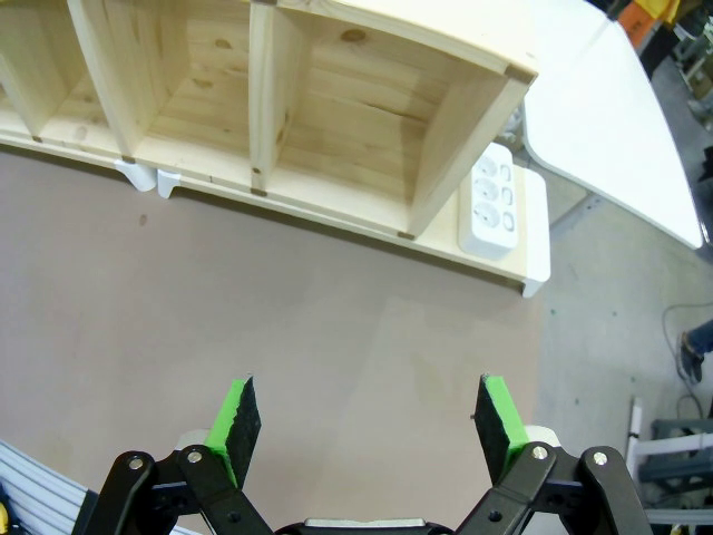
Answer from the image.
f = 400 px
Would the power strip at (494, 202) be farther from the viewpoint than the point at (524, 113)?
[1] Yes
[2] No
2
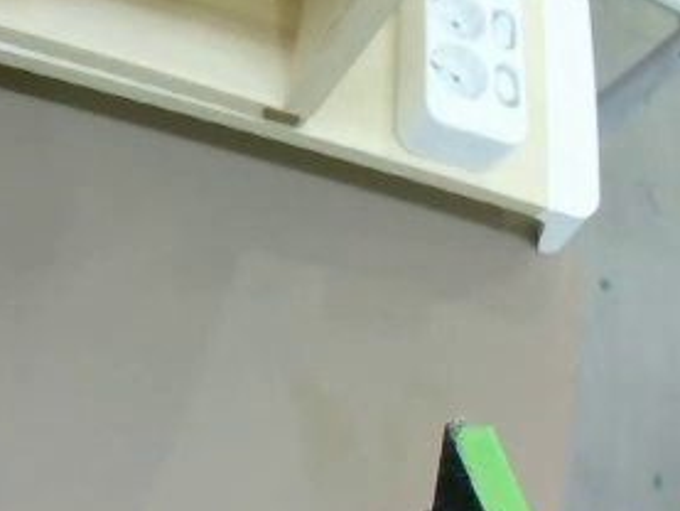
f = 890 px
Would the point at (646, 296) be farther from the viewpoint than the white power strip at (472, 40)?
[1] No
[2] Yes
2
